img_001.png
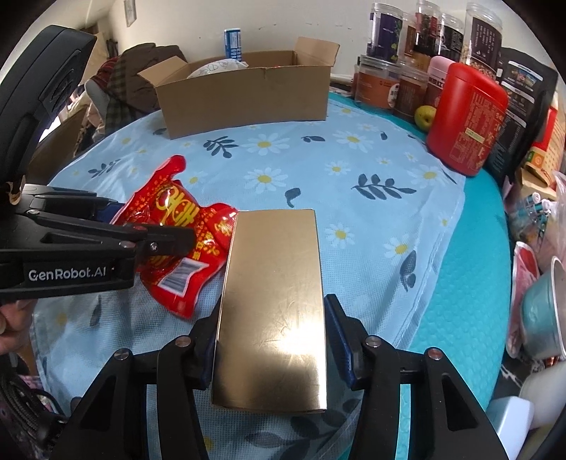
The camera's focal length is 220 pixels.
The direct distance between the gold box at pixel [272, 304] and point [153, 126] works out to 14.2 inches.
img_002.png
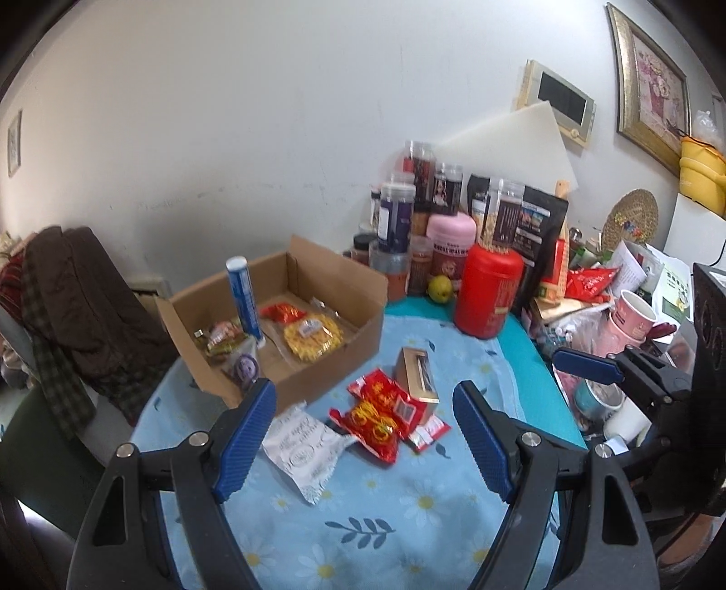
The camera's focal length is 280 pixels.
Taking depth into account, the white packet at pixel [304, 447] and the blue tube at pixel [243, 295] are 8.2 inches apart.
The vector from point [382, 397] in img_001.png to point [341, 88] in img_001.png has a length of 23.7 inches.
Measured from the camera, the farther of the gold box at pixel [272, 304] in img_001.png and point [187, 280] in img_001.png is point [187, 280] in img_001.png.
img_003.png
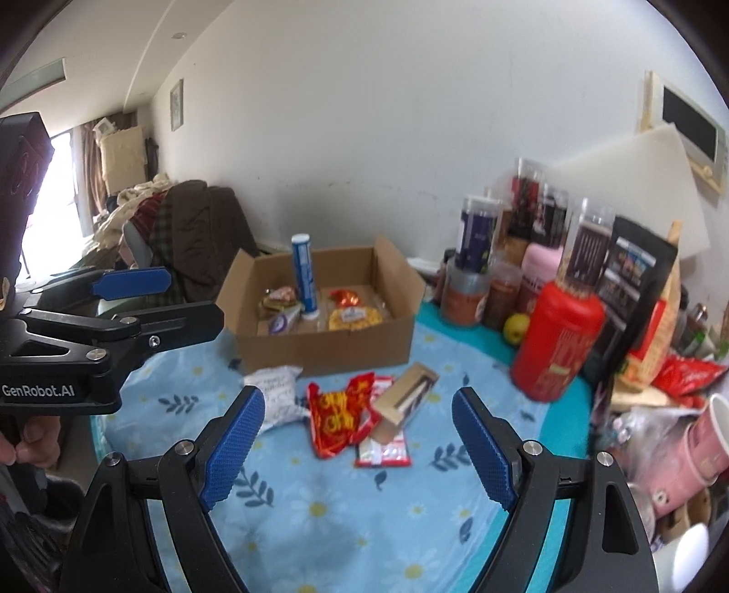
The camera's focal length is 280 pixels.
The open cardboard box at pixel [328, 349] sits 13.7 inches from the camera.
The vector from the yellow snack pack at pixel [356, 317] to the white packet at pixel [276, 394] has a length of 7.1 inches.
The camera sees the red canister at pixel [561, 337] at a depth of 10.8 inches.
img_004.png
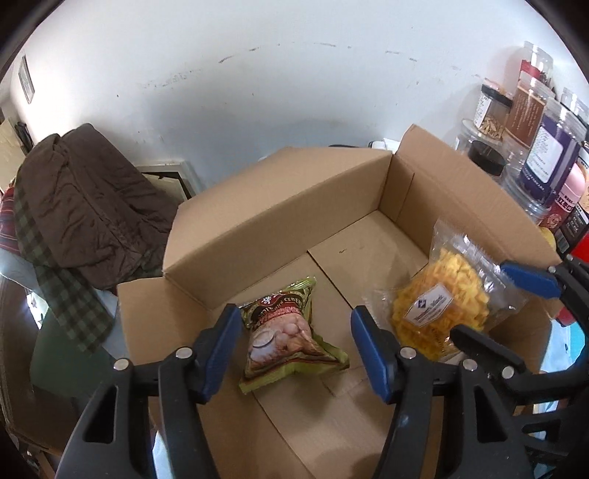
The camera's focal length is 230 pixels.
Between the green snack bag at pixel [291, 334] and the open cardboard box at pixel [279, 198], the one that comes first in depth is the green snack bag.
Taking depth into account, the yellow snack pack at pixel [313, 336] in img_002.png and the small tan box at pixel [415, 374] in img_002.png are 6.4 inches apart.
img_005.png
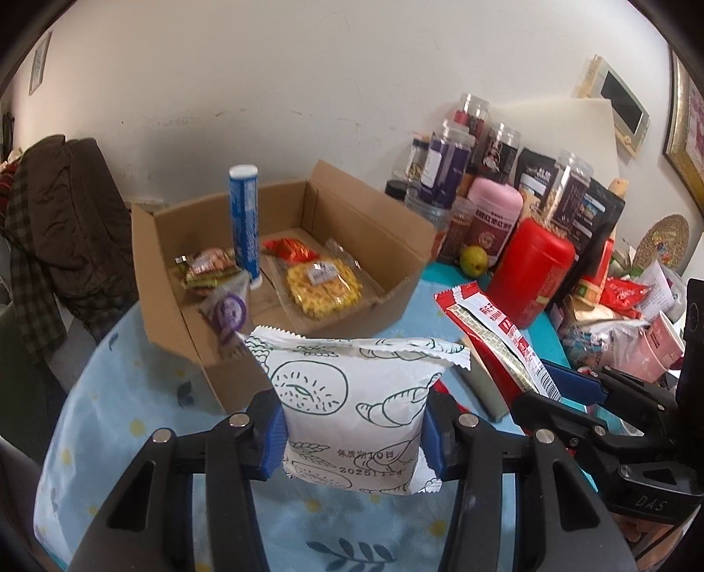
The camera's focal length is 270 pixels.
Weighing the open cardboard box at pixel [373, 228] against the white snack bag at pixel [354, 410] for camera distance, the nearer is the white snack bag.
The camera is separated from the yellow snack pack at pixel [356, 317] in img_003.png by 16.9 inches.
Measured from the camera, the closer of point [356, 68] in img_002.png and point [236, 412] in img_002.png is point [236, 412] in img_002.png.
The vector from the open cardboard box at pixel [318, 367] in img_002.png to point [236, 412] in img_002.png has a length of 8.7 inches.
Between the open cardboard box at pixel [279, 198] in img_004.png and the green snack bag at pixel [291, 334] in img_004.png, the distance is 4.0 inches.
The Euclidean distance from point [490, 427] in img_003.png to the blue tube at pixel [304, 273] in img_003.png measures 15.2 inches.
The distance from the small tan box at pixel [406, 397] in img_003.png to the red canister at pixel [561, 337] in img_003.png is 8.0 inches.
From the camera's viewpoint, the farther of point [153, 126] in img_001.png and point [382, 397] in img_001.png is point [153, 126] in img_001.png.
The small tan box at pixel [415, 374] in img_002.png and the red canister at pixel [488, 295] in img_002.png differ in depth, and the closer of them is the small tan box.
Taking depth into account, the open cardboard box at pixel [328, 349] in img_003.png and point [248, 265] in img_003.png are 9.2 inches apart.
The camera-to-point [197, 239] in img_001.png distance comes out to 5.3 inches.
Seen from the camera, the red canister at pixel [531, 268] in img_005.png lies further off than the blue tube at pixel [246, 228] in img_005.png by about 2.1 inches.
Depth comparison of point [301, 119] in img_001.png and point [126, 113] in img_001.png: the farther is point [126, 113] in img_001.png.
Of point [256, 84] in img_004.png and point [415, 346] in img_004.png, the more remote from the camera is point [256, 84] in img_004.png.
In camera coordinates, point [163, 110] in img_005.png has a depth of 18.4 inches.
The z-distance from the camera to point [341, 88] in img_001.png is 17.4 inches.
